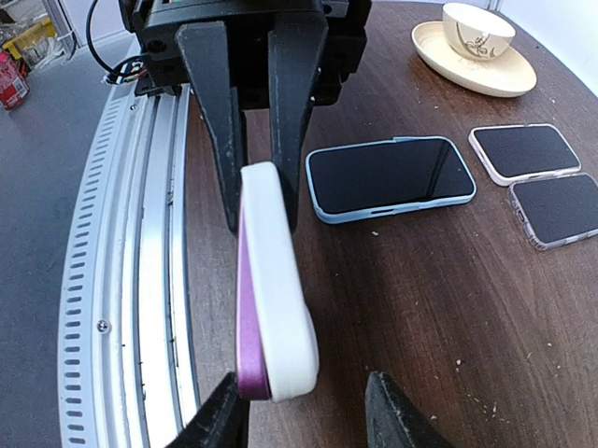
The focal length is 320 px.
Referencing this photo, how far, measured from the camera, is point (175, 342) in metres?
0.210

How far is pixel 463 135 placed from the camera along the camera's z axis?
12.30 inches

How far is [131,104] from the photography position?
14.05 inches

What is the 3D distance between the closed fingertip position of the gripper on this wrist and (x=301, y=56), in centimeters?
11.2

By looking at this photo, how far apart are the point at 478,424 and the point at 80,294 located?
33.3 centimetres

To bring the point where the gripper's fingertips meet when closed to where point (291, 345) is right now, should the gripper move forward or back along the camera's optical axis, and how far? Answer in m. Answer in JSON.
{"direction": "back", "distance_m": 0.023}

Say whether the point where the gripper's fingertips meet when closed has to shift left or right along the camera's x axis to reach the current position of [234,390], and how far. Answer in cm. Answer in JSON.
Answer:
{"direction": "left", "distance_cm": 2.2}

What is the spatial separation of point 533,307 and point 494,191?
0.390ft

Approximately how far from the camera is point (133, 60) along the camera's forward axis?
1.396 feet

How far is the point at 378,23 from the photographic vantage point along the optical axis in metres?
0.462

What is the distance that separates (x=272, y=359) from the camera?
6.8 cm

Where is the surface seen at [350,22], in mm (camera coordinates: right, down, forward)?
(21, -89, 122)

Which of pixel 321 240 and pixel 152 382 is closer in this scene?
pixel 152 382

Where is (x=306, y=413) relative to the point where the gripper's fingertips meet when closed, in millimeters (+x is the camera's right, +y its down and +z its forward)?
(0, 72, 91)

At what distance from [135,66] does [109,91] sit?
0.231ft

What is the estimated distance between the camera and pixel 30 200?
281mm

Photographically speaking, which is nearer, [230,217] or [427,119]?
[230,217]

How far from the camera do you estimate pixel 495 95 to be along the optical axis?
0.337m

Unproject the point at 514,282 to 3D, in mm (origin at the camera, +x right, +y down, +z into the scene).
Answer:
(178, 51, 224)

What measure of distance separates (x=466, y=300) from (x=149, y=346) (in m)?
0.244

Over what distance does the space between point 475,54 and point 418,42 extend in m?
0.088

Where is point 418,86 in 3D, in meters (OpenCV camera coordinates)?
(0.145, -0.172, 0.360)

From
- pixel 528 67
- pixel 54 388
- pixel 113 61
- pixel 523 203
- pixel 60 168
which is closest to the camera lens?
pixel 54 388

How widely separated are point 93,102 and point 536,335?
1.937 feet

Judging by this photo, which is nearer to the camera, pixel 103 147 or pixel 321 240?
pixel 321 240

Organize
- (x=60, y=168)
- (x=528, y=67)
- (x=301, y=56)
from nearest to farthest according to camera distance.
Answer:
1. (x=301, y=56)
2. (x=60, y=168)
3. (x=528, y=67)

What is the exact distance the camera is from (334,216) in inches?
9.90
